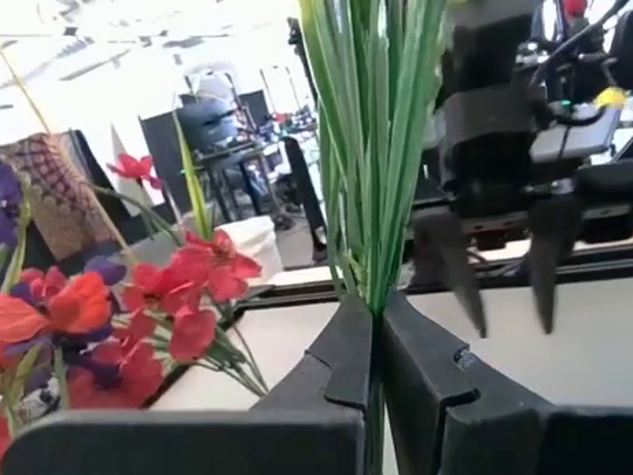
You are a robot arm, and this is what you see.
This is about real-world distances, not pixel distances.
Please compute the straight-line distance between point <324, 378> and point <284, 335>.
Around 67.3 cm.
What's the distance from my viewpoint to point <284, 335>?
I'd say 72.1 cm.
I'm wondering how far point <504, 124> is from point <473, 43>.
5.9 cm or so.
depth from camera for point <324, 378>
It's about 6.4 cm away.
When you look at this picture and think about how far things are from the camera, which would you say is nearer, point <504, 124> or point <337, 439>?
That would be point <337, 439>.
